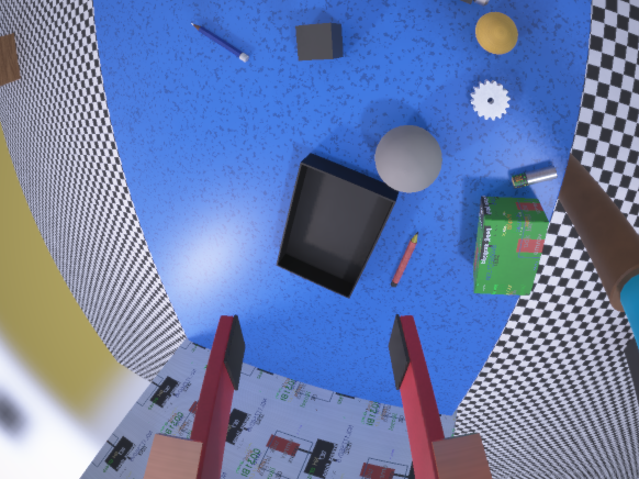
Along where the gripper points, the separation between its tips and the pen at pixel <404, 260> is 0.23 m.
In the gripper's forward direction, the gap from the tips to the tray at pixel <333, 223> measures 0.27 m.
Relative to the gripper, the ball at pixel <496, 33> is on the right.
In the wrist view, the vertical jog that puts the tool tip in line with the cube at pixel <320, 41> is 0.10 m up.
